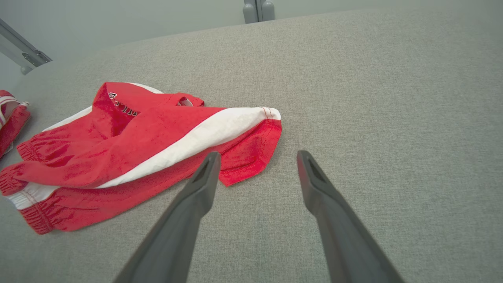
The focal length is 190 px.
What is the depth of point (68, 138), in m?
0.28
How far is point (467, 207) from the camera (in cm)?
17.9
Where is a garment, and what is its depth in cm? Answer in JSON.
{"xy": [112, 155], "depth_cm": 19.7}
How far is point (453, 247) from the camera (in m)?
0.17
